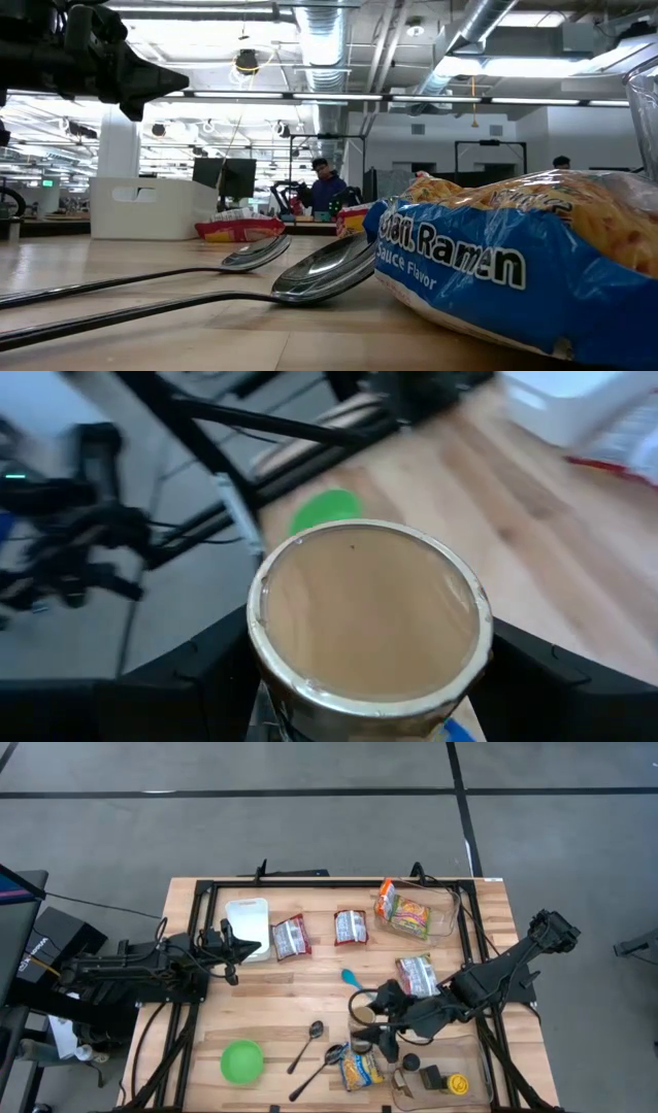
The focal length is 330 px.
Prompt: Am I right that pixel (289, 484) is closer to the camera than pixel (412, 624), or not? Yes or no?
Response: No

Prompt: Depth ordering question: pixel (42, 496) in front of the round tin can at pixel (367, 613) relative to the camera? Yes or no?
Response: No

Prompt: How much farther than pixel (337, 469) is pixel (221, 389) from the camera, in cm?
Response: Just about 31.8 centimetres.

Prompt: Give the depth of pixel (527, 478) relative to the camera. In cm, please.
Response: Roughly 42.9 centimetres from the viewpoint.

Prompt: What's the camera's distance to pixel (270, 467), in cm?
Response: Roughly 69.9 centimetres.

